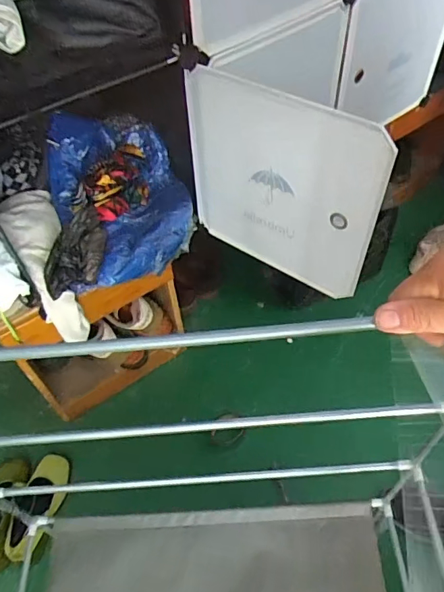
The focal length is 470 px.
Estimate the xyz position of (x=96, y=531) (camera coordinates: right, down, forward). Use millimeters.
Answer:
(-201, 378, 753)

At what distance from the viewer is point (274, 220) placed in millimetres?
841

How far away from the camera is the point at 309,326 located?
14.11 inches

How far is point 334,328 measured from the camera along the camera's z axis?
0.357 metres

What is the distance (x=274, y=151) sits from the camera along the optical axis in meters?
0.730

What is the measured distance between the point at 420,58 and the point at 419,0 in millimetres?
156

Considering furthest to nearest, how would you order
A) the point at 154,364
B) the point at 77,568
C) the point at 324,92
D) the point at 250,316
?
the point at 250,316
the point at 154,364
the point at 324,92
the point at 77,568

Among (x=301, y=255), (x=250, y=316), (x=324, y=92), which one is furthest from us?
(x=250, y=316)

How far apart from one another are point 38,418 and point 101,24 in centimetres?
97.0

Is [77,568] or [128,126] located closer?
[77,568]

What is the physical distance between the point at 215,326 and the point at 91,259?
2.442ft

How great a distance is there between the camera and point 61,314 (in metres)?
0.861

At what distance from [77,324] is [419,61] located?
1.012 metres

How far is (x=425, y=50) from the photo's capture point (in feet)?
3.704

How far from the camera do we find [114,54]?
0.698m

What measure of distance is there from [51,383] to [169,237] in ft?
1.862

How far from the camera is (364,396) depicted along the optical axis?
1330 millimetres

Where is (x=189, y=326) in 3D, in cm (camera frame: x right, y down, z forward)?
(-10.2, 9.6, 149.5)

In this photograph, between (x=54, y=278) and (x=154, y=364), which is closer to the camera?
(x=54, y=278)

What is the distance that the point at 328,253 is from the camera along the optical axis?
2.670 feet

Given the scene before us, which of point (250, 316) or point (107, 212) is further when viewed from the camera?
point (250, 316)

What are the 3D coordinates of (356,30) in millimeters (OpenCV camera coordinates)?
(270, -533, 941)

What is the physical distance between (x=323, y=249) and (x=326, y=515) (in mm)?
439
